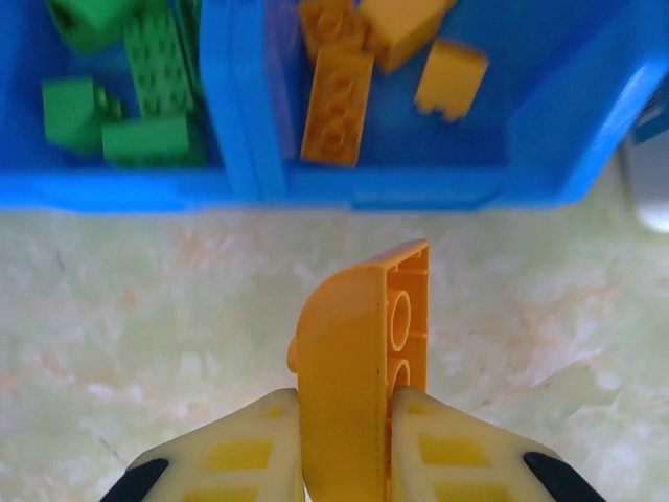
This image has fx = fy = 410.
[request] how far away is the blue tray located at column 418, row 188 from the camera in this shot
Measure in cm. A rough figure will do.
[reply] approximately 19 cm
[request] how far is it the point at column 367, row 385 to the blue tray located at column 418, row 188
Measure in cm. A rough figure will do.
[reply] approximately 13 cm
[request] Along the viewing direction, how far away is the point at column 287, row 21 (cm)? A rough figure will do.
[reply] approximately 20 cm
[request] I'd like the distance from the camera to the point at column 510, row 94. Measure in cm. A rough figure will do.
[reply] approximately 24 cm
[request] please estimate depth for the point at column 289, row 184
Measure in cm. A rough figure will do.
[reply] approximately 19 cm
